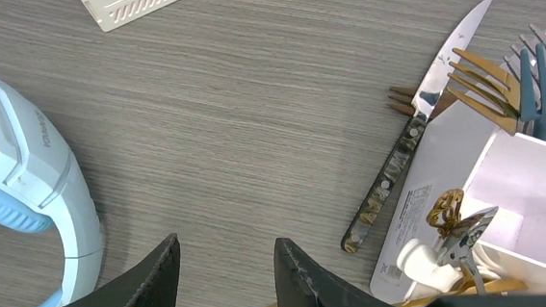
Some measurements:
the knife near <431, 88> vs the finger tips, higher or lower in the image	higher
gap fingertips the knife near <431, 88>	23.3 cm
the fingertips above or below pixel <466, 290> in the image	above
